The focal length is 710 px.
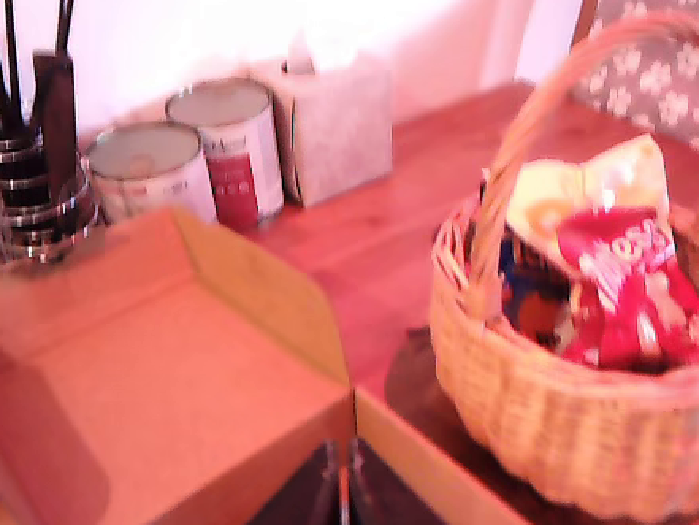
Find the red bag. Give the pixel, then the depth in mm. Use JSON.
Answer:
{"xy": [625, 292], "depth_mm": 405}

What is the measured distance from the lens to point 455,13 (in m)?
0.855

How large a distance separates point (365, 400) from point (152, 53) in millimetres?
412

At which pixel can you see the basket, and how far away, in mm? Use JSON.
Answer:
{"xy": [561, 425], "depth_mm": 384}

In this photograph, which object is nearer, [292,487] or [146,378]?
[292,487]

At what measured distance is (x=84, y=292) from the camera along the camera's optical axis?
525mm

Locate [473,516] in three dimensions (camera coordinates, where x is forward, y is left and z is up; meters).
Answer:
(0.367, -0.064, -0.131)

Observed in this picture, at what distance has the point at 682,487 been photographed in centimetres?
38.7

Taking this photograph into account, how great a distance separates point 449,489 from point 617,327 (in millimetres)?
126

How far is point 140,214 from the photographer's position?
55.1 centimetres

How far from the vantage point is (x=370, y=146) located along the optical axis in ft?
2.436

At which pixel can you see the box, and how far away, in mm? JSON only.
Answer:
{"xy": [167, 395], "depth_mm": 452}

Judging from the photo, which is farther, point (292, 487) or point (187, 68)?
point (187, 68)

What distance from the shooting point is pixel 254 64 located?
725 mm

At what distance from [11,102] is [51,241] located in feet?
0.366

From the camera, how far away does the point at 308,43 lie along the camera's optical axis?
2.283 ft

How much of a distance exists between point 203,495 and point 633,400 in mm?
228

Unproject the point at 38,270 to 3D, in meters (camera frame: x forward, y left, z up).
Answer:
(0.512, 0.225, -0.006)

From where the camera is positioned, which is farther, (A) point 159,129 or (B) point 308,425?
(A) point 159,129

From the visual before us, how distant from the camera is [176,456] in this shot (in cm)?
40.8
